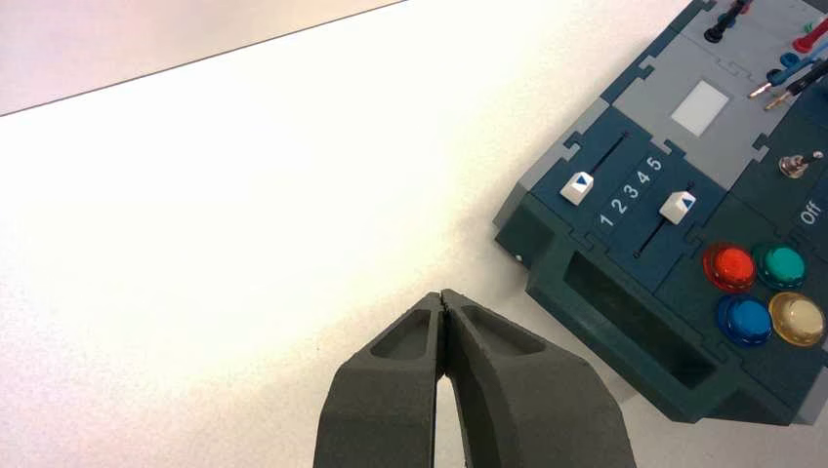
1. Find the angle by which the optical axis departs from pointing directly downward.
20 deg.
